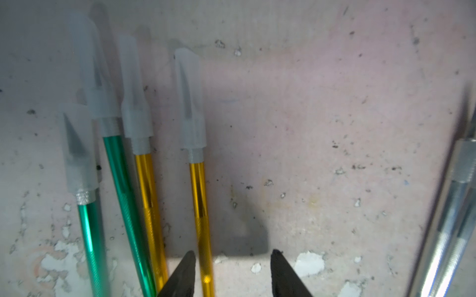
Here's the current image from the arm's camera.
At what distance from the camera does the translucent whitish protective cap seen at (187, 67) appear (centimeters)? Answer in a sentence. The translucent whitish protective cap seen at (187, 67) lies at roughly 8.0 cm from the camera.
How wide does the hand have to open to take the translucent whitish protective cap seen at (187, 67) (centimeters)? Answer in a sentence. The translucent whitish protective cap seen at (187, 67) measures 1.1 cm across.
